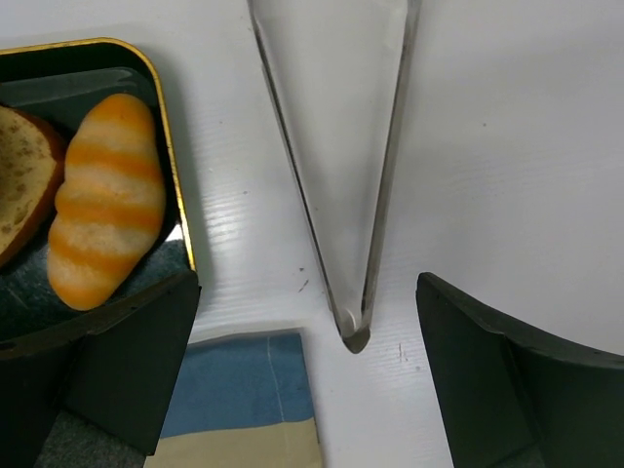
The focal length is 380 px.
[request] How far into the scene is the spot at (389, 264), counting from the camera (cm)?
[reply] 26.6
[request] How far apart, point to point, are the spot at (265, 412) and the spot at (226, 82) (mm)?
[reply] 222
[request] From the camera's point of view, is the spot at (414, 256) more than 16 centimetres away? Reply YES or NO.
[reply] YES
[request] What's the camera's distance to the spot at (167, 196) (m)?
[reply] 0.245
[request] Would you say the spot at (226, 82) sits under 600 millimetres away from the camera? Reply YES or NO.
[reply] YES
